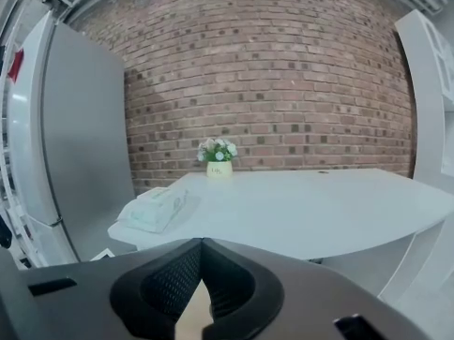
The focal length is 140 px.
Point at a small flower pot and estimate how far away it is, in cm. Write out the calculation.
Location: (218, 169)
Edges: (206, 169), (232, 169)
Span in pixels = 232 - 206 = 26 px
Real span ≈ 11.9 cm
Depth = focal length × real span / span in pixels = 140 × 11.9 / 26 = 64.1 cm
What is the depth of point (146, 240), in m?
0.241
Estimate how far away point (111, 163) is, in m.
0.669
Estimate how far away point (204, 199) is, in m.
0.426
